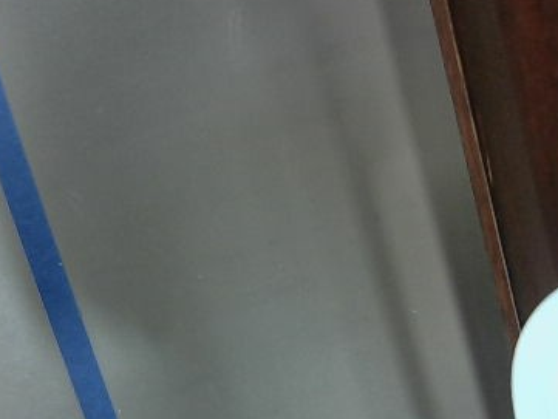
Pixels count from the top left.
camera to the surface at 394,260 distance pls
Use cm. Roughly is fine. 27 cm.
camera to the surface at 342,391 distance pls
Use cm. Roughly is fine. 27 cm.
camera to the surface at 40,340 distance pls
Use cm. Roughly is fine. 24 cm.
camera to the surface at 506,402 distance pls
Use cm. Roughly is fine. 29 cm.
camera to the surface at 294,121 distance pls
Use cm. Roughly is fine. 26 cm.
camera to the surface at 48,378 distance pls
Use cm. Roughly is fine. 24 cm.
